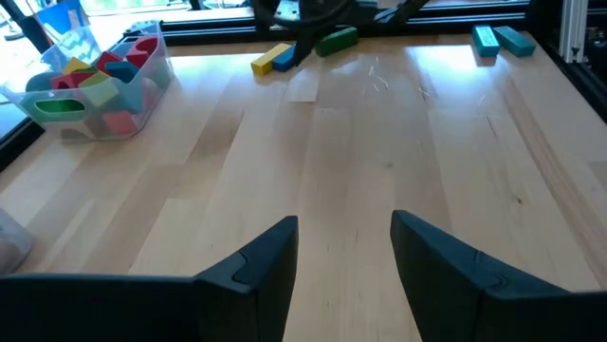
### Estimate the yellow-green block at (100,90)'s real width, not how big it looks in the image. In inches, please. Use a full sentence.
To grasp the yellow-green block at (100,90), the gripper must open about 1.3 inches.

### What's the distance between the blue block at (486,41) and the yellow-green block at (100,90) in inches? Use a full sentence.
The actual distance between the blue block at (486,41) and the yellow-green block at (100,90) is close to 20.7 inches.

### Quick one: the yellow-green block at (100,90) or the blue block at (486,41), which is farther out from the camera? Use a full sentence.
When the blue block at (486,41) and the yellow-green block at (100,90) are compared by camera distance, the farther is the blue block.

